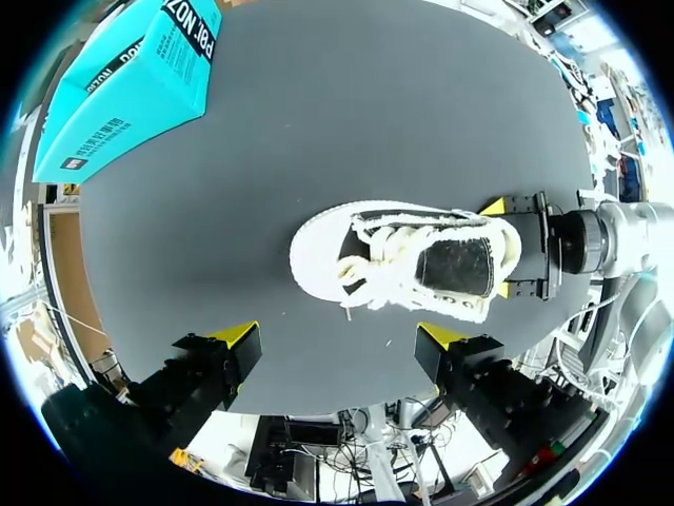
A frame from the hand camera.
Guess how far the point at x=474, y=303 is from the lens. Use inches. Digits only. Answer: 6.2
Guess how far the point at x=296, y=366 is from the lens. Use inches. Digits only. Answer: 10.3
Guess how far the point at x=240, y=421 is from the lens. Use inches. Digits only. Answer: 47.9
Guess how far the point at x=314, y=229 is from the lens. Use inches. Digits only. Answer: 8.2
